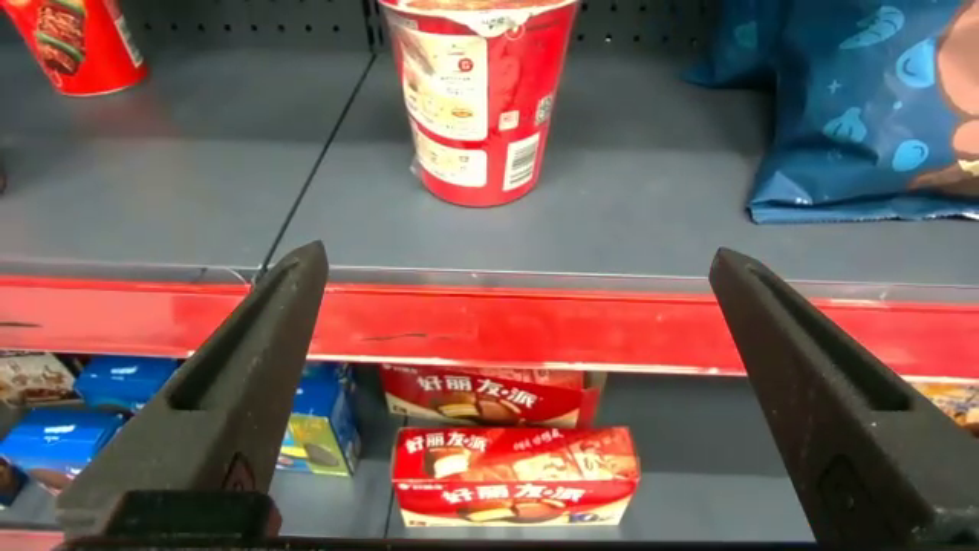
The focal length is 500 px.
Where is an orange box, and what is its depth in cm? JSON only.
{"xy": [478, 475], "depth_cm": 50.4}
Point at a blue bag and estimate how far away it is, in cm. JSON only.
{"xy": [872, 159], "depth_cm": 24.9}
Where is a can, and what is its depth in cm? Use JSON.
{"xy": [481, 48], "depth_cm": 21.1}
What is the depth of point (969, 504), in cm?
6.1
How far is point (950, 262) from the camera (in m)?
0.25
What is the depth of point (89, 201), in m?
0.29
